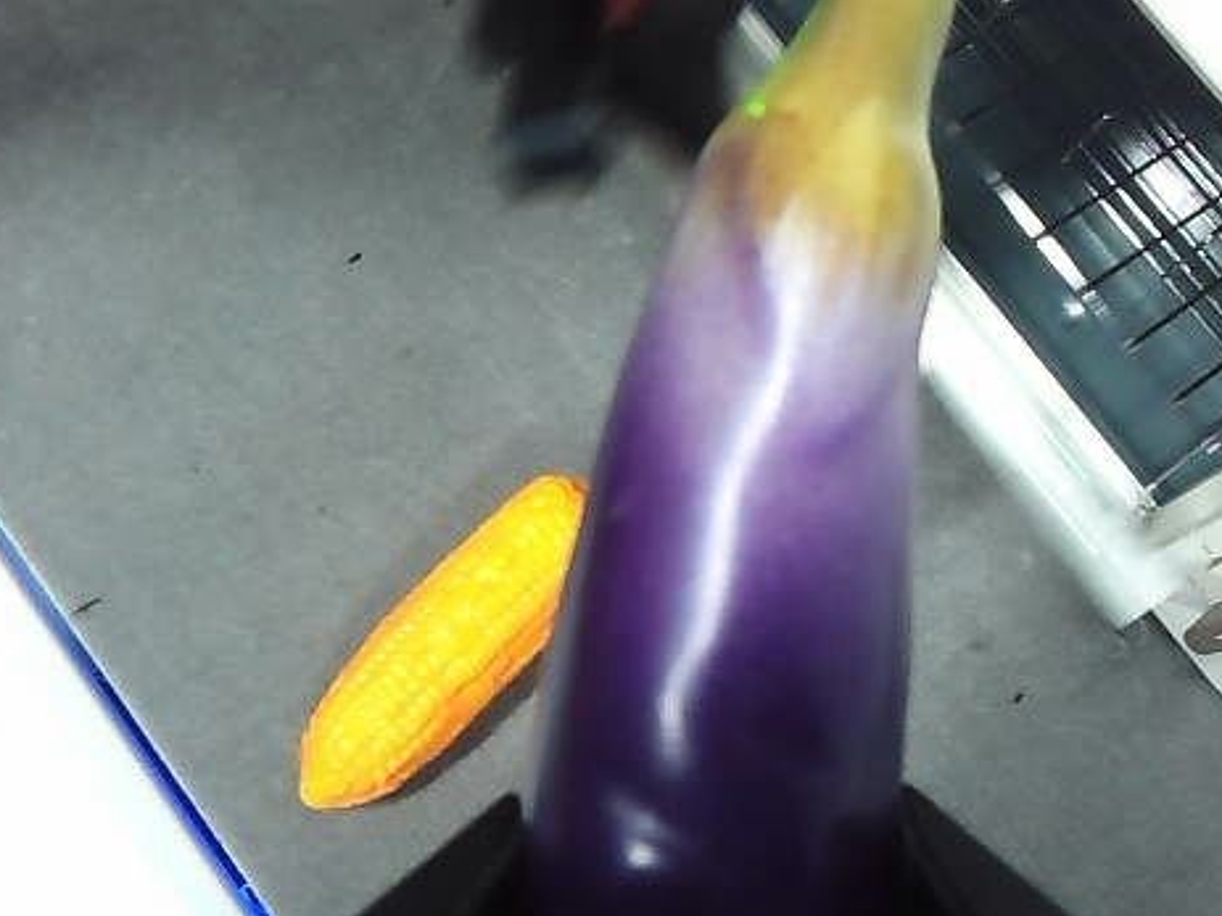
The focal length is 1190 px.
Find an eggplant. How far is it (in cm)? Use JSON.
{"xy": [748, 626], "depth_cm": 9.5}
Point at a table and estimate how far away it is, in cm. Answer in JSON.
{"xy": [180, 260], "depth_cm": 44.6}
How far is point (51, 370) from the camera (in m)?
0.426
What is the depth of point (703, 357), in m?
0.102
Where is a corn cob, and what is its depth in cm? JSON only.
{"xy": [444, 642], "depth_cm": 38.6}
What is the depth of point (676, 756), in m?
0.094
